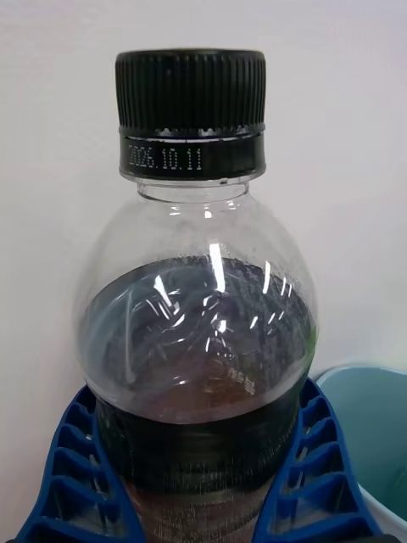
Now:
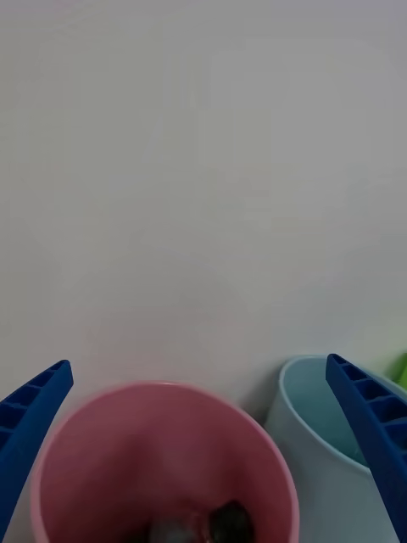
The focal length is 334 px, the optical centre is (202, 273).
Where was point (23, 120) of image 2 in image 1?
out of view
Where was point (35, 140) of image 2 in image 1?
out of view
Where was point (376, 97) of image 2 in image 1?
out of view
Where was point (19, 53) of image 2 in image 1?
out of view
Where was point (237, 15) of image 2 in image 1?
out of view
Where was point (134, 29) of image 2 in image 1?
out of view
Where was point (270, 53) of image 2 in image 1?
out of view
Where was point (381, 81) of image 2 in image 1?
out of view
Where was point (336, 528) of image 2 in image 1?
out of view
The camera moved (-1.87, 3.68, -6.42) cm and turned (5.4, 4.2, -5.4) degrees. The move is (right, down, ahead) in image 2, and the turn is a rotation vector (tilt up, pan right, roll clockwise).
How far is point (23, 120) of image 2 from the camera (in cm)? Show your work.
Match in image 1: out of view, so can't triangulate
Estimated depth ≈ 20.5 cm
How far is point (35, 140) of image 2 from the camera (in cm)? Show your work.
Match in image 1: out of view, so can't triangulate
Estimated depth ≈ 21.1 cm
